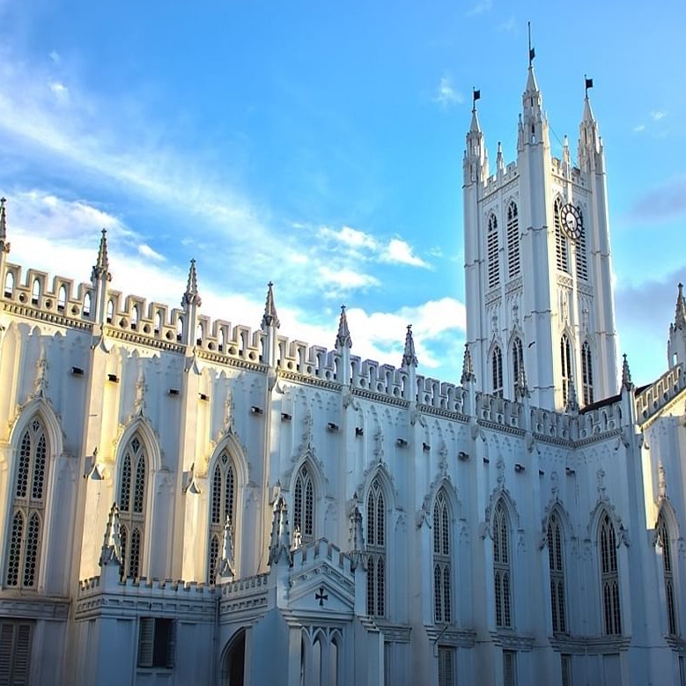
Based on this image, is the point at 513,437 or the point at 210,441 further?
the point at 513,437

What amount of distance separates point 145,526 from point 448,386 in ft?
58.9

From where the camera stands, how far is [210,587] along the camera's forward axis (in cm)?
3681

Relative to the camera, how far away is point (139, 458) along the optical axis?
1533 inches

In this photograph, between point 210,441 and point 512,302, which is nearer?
point 210,441

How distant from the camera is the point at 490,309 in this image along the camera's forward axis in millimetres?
70838

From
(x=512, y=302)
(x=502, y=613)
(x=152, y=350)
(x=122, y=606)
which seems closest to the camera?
(x=122, y=606)

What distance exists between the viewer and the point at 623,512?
50714 millimetres

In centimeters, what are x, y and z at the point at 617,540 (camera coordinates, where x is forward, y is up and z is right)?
(5020, -969, 1349)

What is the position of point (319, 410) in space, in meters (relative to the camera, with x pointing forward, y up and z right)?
(44.49, -2.93, -1.02)

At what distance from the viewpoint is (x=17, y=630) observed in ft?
113

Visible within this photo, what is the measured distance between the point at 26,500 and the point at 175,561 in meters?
5.83

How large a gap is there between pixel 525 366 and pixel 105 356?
116 feet

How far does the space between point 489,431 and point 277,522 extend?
1850 cm

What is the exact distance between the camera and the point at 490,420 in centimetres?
5116

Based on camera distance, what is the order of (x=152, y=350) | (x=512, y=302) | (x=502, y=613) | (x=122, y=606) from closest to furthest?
(x=122, y=606), (x=152, y=350), (x=502, y=613), (x=512, y=302)

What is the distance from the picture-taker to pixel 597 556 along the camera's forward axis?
169 feet

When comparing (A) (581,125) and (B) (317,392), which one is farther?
(A) (581,125)

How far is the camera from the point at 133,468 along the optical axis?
1520 inches

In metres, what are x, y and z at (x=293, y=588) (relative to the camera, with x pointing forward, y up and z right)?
(33.97, -8.12, -1.63)

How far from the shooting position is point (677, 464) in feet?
174

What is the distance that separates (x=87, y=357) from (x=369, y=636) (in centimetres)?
1441

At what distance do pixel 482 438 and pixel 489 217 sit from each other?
27.5 meters
